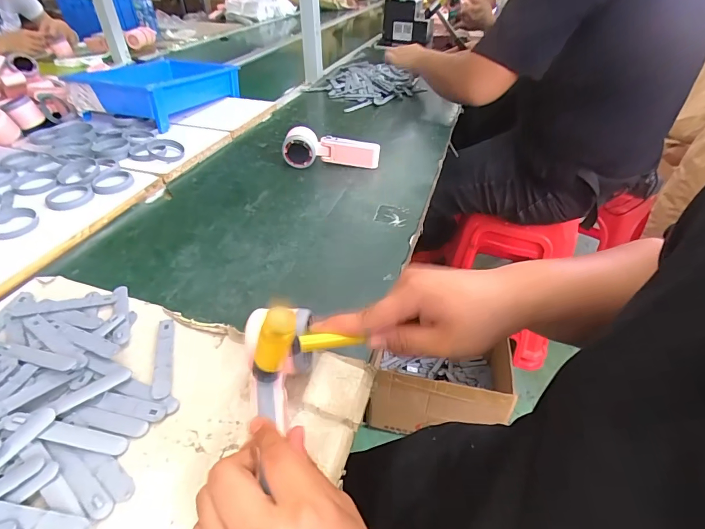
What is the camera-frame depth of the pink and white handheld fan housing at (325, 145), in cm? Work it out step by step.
Edges: (281, 147), (380, 148)
Real size parallel to the image plane ≈ 17.2 cm
Size in pixels = √((380 - 281)² + (148 - 147)²) = 99 px
Focal length ≈ 390 px
Depth = focal length · real size / size in pixels = 390 · 17.2 / 99 = 67.8 cm
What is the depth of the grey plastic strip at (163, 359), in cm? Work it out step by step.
Edges: (168, 319), (160, 400)
Real size parallel to the image plane ≈ 7.8 cm
Size in pixels = √((168 - 160)² + (400 - 319)²) = 81 px
Depth = focal length · real size / size in pixels = 390 · 7.8 / 81 = 37.6 cm
